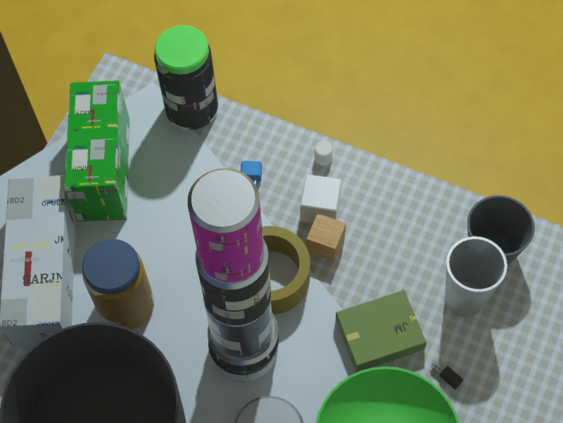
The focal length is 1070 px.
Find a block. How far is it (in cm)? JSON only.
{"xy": [320, 197], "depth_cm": 138.3}
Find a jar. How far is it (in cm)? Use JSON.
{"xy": [186, 77], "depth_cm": 137.0}
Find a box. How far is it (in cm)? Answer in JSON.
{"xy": [380, 330], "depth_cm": 132.0}
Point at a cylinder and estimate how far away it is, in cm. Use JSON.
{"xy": [323, 153], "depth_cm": 143.5}
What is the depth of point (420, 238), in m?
1.41
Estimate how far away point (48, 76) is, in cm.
236.8
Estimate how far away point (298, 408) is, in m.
1.31
